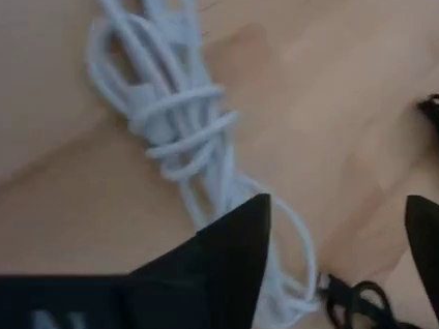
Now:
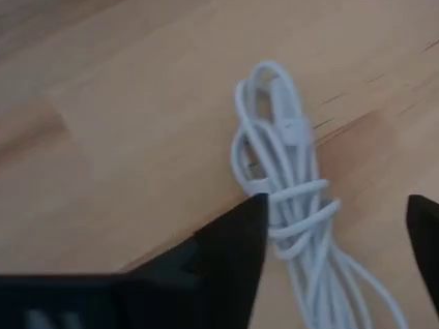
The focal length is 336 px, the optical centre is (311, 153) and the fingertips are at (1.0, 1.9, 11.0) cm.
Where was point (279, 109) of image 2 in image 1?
[156, 2]
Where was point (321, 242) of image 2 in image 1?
[226, 154]
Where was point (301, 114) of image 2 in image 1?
[193, 7]
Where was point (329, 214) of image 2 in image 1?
[232, 121]
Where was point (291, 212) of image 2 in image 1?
[186, 121]
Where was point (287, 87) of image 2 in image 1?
out of view
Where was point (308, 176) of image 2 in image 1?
[200, 81]
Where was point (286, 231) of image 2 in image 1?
[180, 145]
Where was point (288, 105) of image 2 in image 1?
out of view
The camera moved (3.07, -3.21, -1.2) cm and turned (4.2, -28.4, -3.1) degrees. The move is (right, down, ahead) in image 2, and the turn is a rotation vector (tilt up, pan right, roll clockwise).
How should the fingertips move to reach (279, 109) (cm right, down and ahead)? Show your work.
Same point in image 1: (156, 2)
Lens distortion: small
Corrected for the turn = (156, 2) rotated by (-4.2, 28.4, 3.1) degrees = (341, 39)
Disparity in y = 39 - 109 = -70 px
Pixels from centre = 39 - 153 = -114 px
Depth = (focal length * move down - pixels from centre * move ahead) / disparity = (336 * (-3.21) - (-114) * (-1.2)) / (-70) = (-1078.56 - 136.8) / (-70) = -1215.36 / (-70) = 17.4 cm
Right of the camera = (x - centre x) * depth / focal length = (279 - 311) * 17.4 / 336 = -1.7 cm
Down from the camera = (y - centre y) * depth / focal length = (109 - 153) * 17.4 / 336 = -2.3 cm
Offset = (right, down, depth) - fingertips = (-1.7, -2.3, 17.4) - (1.0, 1.9, 11.0) = (-2.7, -4.2, 6.4) cm
Would the fingertips close on that exact spot? no
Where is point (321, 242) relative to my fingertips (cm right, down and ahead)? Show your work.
Same point in image 1: (226, 154)
Lens distortion: small
Corrected for the turn = (226, 154) rotated by (-4.2, 28.4, 3.1) degrees = (395, 179)
Disparity in x = 395 - 321 = 74 px
Pixels from centre = 395 - 311 = 84 px
Depth = (focal length * move right - pixels from centre * move ahead) / disparity = (336 * 3.07 - 84 * (-1.2)) / 74 = (1031.52 - (-100.8)) / 74 = 1132.32 / 74 = 15.3 cm
Right of the camera = (x - centre x) * depth / focal length = (321 - 311) * 15.3 / 336 = 0.5 cm
Down from the camera = (y - centre y) * depth / focal length = (242 - 153) * 15.3 / 336 = 4.1 cm
Offset = (right, down, depth) - fingertips = (0.5, 4.1, 15.3) - (1.0, 1.9, 11.0) = (-0.5, 2.2, 4.3) cm
Would the fingertips close on that exact spot? no
